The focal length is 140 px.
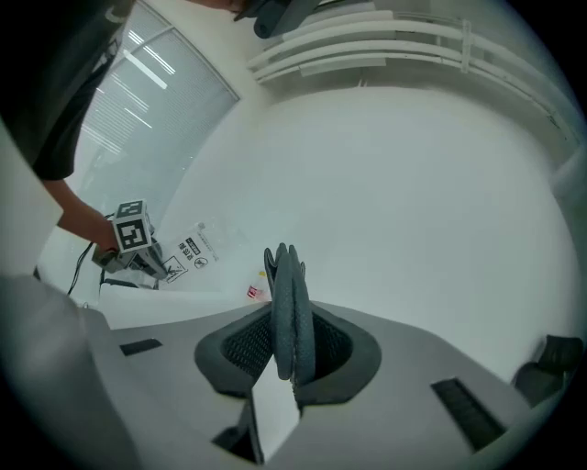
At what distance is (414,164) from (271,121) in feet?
3.808

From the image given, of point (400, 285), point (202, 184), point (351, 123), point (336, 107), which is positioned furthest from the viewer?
point (202, 184)

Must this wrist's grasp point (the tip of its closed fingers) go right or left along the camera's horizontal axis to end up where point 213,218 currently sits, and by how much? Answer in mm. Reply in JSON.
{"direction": "left", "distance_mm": 511}

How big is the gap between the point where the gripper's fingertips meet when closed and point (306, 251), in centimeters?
47.7

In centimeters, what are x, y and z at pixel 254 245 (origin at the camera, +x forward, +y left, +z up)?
(69.7, 19.1, -6.0)

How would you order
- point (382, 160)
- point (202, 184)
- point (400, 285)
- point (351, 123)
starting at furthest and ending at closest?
point (202, 184), point (351, 123), point (382, 160), point (400, 285)

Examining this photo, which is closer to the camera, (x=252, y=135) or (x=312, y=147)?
(x=312, y=147)

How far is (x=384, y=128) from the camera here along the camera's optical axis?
57.4 centimetres

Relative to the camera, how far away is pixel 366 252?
0.477m

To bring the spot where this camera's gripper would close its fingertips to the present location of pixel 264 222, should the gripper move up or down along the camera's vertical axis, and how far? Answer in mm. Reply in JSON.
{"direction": "up", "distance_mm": 112}

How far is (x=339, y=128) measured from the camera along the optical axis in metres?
0.705

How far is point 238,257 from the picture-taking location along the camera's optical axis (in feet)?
2.364

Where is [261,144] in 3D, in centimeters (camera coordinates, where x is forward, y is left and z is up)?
(96.1, 23.2, 69.7)

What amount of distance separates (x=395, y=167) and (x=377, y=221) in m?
0.286

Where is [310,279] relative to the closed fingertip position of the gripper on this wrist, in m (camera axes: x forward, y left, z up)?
(0.433, -0.083, -0.130)

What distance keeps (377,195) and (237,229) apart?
2.419 ft

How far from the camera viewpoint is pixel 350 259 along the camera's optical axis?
495 mm

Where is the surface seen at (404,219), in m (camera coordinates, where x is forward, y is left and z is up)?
(0.442, -0.432, 0.054)

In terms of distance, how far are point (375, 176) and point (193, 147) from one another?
143.9cm

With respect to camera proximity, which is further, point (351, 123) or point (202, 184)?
point (202, 184)

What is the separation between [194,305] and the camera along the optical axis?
1.617 feet

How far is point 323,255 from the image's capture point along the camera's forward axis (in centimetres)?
54.3

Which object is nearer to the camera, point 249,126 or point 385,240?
point 385,240

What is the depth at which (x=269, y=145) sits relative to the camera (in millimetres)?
919

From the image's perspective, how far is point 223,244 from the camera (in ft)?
2.586

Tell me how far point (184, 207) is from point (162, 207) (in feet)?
0.860

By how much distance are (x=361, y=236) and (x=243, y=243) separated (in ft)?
1.906
